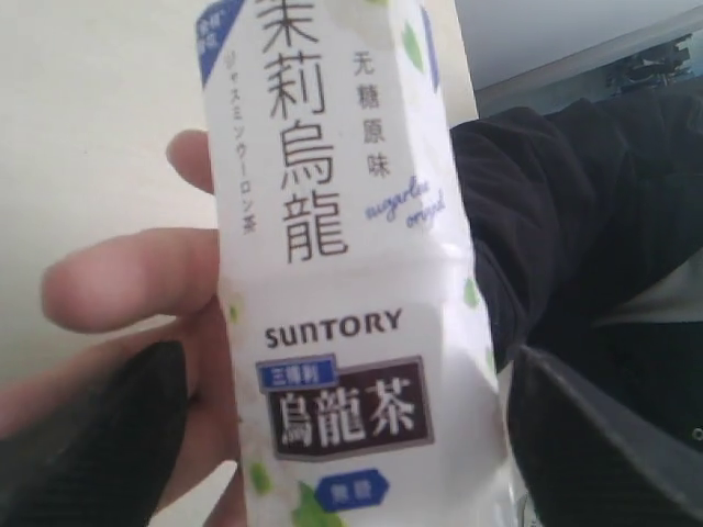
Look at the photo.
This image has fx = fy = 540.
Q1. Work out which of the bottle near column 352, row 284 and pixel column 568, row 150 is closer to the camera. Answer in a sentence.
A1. Between the bottle near column 352, row 284 and pixel column 568, row 150, the lens is nearest to the bottle near column 352, row 284.

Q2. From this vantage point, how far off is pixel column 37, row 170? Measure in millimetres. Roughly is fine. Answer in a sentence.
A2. In this image, the depth of pixel column 37, row 170 is roughly 194 millimeters.

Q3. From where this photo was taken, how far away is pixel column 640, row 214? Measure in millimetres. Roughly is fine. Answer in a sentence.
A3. The camera is separated from pixel column 640, row 214 by 495 millimeters.

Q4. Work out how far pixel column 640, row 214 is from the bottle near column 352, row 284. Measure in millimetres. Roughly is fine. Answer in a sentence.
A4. The actual distance between pixel column 640, row 214 and the bottle near column 352, row 284 is close to 483 millimeters.

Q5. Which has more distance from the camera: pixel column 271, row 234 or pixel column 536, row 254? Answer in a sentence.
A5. Looking at pixel column 536, row 254 and pixel column 271, row 234, the one further back is pixel column 536, row 254.

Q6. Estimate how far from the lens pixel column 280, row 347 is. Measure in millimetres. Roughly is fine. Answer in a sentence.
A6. Relative to the camera, pixel column 280, row 347 sits at a depth of 93 millimeters.

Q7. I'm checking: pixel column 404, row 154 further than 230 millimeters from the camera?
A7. No

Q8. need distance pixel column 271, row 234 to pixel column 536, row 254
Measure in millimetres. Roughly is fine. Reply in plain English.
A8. Straight-line distance, pixel column 271, row 234 to pixel column 536, row 254: 317 millimeters.

